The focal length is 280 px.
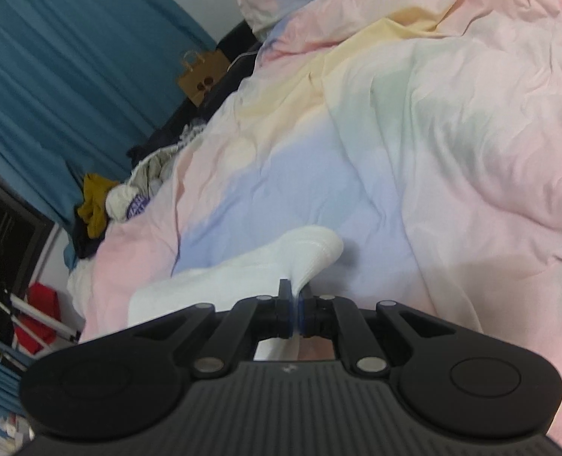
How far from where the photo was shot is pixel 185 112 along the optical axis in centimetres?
132.1

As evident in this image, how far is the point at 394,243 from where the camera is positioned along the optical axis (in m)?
0.181

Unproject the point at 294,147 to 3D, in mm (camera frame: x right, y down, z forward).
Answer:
(14, -87, 294)

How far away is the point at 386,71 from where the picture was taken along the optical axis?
23.5 centimetres

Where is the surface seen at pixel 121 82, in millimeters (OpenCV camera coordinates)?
(-843, -750, 1145)

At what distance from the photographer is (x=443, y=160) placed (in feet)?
0.560

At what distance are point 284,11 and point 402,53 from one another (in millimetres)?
494

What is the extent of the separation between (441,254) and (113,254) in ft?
1.538

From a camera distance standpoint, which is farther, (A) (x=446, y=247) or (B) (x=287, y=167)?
(B) (x=287, y=167)

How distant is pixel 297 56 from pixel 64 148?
1.283 m

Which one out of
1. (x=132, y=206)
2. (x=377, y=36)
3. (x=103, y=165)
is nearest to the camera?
(x=377, y=36)

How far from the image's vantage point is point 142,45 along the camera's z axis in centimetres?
114.8

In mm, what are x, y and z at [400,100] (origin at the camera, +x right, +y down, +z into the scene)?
(104, -112, 211)

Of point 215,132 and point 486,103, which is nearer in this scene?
point 486,103

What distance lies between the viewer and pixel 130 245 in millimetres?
407

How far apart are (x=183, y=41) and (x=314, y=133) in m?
1.514

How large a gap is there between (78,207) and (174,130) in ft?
2.036

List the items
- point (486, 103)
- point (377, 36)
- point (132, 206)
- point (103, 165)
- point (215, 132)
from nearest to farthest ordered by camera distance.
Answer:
point (486, 103), point (377, 36), point (215, 132), point (132, 206), point (103, 165)

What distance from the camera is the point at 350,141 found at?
0.797 ft

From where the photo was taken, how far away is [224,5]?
1122 millimetres

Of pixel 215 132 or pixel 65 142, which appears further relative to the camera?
pixel 65 142

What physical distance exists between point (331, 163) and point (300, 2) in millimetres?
556

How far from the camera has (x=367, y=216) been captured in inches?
8.11
